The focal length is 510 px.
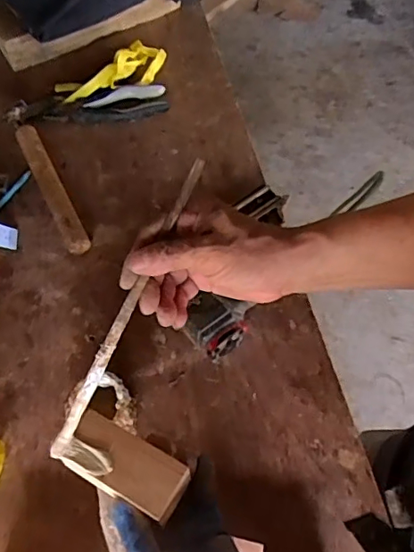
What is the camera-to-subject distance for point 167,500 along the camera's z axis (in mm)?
394

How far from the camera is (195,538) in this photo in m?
0.41

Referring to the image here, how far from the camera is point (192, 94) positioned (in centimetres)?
86.2

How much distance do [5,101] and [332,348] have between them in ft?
3.64

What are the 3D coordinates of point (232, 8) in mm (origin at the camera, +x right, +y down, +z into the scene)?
(130, -1365, 2578)

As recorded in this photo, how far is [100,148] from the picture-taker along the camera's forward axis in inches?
30.79

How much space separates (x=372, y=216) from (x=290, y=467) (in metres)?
0.33

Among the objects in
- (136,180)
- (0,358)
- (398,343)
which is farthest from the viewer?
(398,343)

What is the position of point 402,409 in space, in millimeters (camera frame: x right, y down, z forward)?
(544, 370, 1456)

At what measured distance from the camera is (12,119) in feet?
2.65

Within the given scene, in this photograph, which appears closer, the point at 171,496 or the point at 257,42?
the point at 171,496

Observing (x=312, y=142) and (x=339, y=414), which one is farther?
(x=312, y=142)

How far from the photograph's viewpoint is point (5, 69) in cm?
87.9

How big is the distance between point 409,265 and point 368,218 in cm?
4.7

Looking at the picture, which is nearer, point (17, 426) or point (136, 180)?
point (17, 426)

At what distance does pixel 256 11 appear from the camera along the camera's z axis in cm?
247.2

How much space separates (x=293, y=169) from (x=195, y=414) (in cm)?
143.6

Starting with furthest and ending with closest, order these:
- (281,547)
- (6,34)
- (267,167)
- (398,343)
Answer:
(267,167) → (398,343) → (6,34) → (281,547)

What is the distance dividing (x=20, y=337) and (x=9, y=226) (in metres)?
0.16

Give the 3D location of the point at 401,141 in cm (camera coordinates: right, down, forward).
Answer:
(76.0, -52.7, 201.5)

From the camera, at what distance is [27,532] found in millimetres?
563

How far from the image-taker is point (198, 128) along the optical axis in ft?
2.67

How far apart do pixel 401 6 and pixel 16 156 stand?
241.8cm
